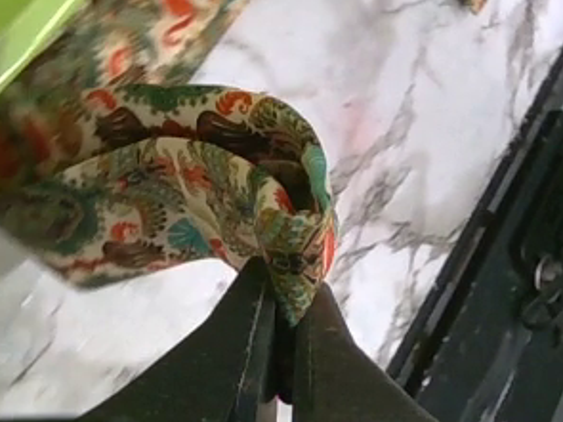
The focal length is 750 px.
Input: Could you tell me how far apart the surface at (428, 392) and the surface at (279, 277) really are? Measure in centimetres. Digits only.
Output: 27.6
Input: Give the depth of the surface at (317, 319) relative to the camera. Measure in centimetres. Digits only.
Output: 12.4
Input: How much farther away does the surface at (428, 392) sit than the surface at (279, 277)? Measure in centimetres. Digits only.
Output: 25.2
